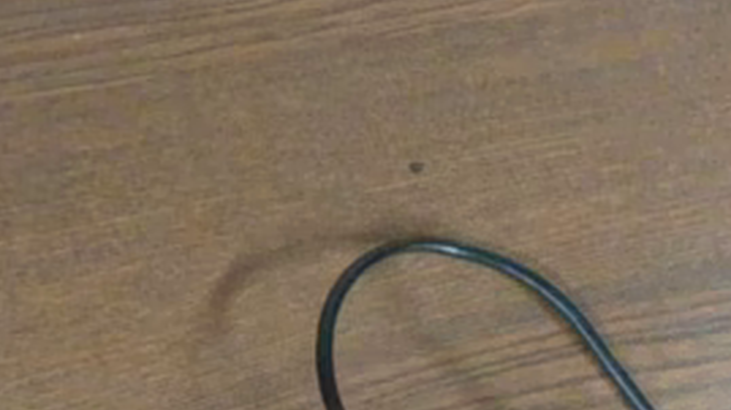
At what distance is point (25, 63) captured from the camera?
34.1cm

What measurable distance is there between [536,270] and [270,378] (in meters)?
0.112

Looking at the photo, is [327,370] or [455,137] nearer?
[327,370]

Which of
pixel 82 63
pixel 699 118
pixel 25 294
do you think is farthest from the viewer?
pixel 699 118

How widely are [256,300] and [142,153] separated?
0.234 feet

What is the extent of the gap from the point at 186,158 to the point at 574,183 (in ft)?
0.505

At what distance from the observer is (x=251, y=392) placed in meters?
0.320

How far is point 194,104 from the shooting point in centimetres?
34.6

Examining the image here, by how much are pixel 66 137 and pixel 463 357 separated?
0.567 feet

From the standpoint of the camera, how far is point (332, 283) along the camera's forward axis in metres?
0.335

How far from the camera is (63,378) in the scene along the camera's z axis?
1.022ft

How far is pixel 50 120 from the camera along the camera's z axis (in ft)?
1.103

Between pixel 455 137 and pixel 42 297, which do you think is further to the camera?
pixel 455 137

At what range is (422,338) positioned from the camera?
13.18 inches

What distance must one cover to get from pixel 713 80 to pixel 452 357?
163 millimetres

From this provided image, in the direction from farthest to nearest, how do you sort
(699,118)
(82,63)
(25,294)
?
(699,118)
(82,63)
(25,294)

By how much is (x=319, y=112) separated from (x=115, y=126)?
79 millimetres

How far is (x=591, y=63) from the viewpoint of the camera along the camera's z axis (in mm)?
376

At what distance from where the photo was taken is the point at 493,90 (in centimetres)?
36.6

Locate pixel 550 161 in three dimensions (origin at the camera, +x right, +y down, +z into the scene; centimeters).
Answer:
(7.4, -1.7, 36.2)

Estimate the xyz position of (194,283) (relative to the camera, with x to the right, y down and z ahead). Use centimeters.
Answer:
(-6.4, 3.0, 32.8)

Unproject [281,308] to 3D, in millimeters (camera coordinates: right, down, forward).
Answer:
(-32, 39, 330)

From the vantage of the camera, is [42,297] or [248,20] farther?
[248,20]
